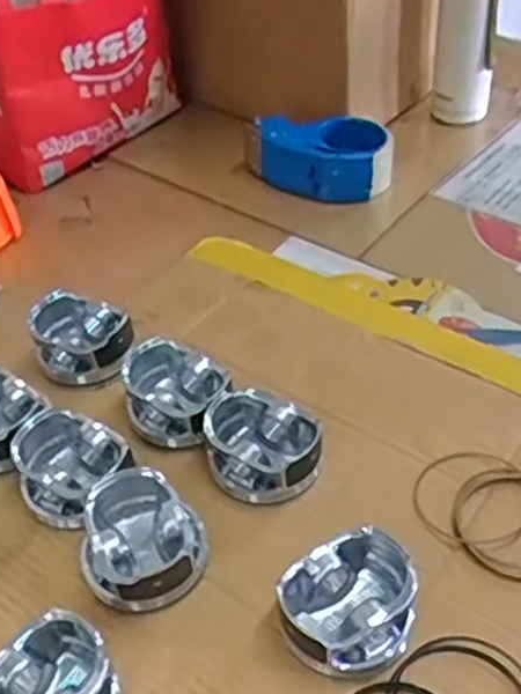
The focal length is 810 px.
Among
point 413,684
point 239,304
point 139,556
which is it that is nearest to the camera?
point 413,684

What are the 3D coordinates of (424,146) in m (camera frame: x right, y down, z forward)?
(0.190, -0.232, 0.935)

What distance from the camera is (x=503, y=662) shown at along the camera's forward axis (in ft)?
1.636

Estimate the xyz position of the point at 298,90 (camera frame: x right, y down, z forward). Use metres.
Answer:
(0.043, -0.294, 0.930)

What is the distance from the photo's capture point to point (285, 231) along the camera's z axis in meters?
0.848

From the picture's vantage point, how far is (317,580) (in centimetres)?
51.3

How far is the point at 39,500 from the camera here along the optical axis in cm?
58.9

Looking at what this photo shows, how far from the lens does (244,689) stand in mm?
493

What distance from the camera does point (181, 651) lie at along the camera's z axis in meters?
0.513

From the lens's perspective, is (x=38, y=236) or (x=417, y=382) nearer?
(x=417, y=382)

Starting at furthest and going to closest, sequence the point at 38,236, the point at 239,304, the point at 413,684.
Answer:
the point at 38,236, the point at 239,304, the point at 413,684

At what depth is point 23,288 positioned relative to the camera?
0.859m

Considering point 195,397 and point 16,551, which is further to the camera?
point 195,397

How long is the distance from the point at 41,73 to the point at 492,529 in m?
0.626

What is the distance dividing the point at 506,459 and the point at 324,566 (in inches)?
7.10

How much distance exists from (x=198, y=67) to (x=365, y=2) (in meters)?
0.240

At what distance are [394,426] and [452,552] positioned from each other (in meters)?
0.119

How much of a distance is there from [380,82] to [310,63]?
0.083m

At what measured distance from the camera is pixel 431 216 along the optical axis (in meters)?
0.835

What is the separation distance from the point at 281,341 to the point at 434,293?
0.158 meters

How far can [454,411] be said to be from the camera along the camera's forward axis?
645 millimetres

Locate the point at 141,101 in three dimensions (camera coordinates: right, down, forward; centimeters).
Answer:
(-13.5, -28.1, 92.7)
